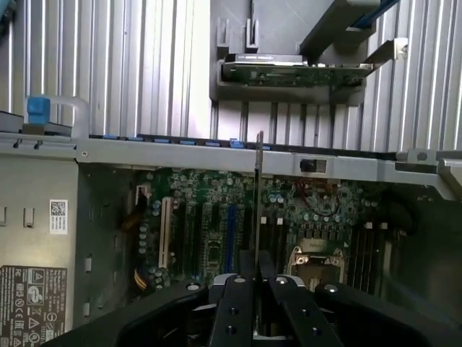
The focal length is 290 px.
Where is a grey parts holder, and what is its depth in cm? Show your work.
Pixel: (283, 36)
Edge pixels: (211, 52), (367, 52)
Apparent span = 367 − 211 = 156 px
Actual span ≈ 20.8 cm
Distance = focal length × actual span ÷ apparent span = 290 × 20.8 ÷ 156 = 38.7 cm
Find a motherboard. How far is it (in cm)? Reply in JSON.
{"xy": [195, 229], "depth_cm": 36.2}
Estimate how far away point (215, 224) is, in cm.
36.2
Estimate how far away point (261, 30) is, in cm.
36.2
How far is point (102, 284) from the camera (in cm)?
27.2
